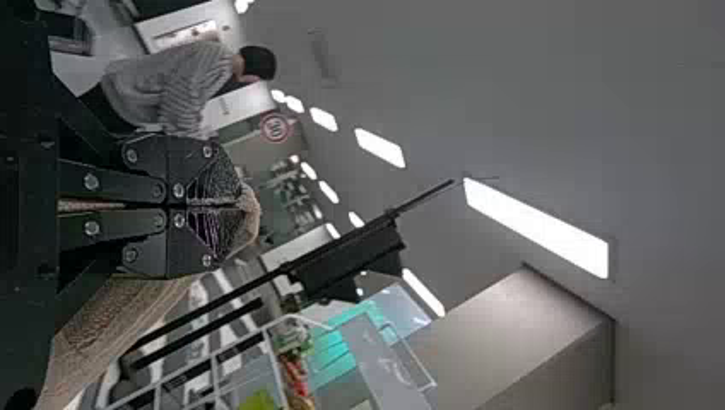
Please tell me the depth of the spot at pixel (204, 52) as seen from the camera. Tell me briefly. -> I'd say 196 cm.
Quick one: the spot at pixel (486, 228) nearer the lens than the spot at pixel (529, 72)? -> no
What's the 3D distance the spot at pixel (445, 202) to the spot at pixel (141, 378)? Tell me briefly. -> The distance is about 284 cm.
Please tell me the depth of the spot at pixel (141, 378) as seen from the camera. Tell me briefly. -> 236 cm or so.
Give me the depth of the spot at pixel (566, 246). Tell me briefly. -> Roughly 225 cm from the viewpoint.
need distance the spot at pixel (204, 52) to the spot at pixel (457, 284)
Tell me briefly. -> About 352 cm, straight-line.
What distance separates the spot at pixel (445, 202) from the camera? Tell me briefly. -> It's about 370 cm away.
depth from camera for the spot at pixel (457, 284)
Tell me briefly. -> Maybe 433 cm.
